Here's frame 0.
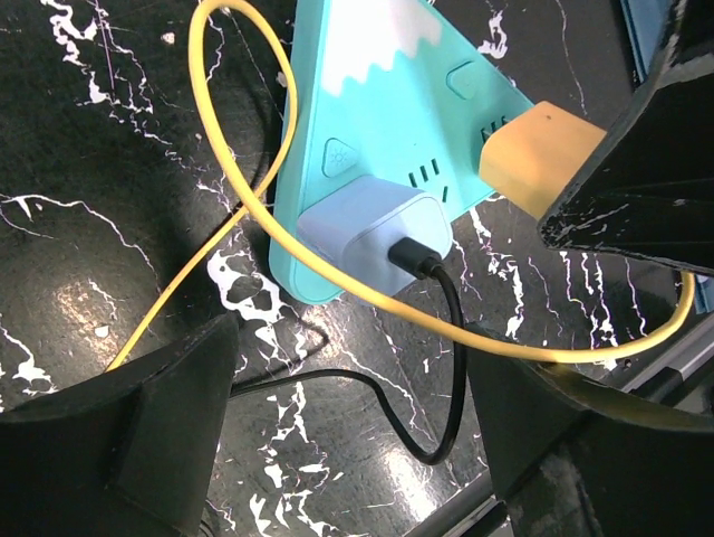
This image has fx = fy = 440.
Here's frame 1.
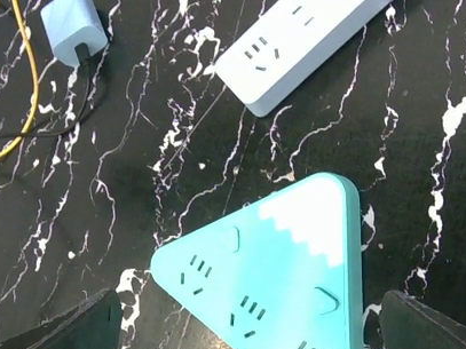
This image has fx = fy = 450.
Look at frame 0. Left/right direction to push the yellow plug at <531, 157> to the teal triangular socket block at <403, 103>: left.
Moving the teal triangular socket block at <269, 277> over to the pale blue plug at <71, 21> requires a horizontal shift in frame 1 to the left.
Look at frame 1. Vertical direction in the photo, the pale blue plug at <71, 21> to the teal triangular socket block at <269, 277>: down.
